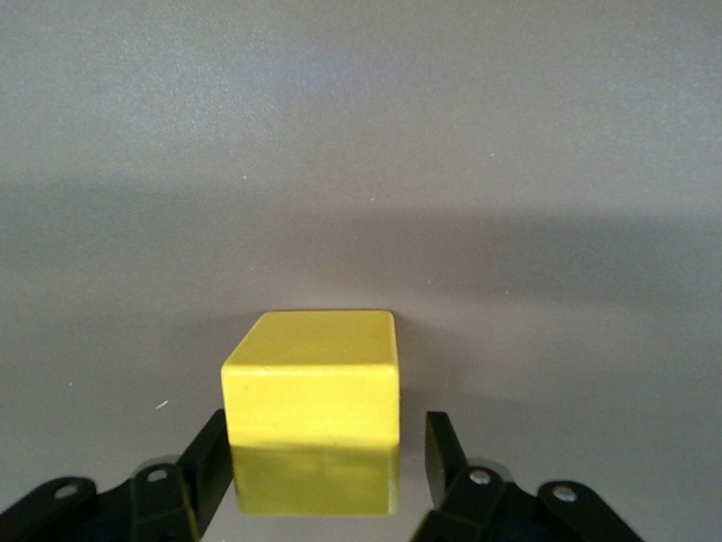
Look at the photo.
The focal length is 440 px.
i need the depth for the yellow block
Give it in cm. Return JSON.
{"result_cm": 12}
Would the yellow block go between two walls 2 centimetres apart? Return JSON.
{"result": false}
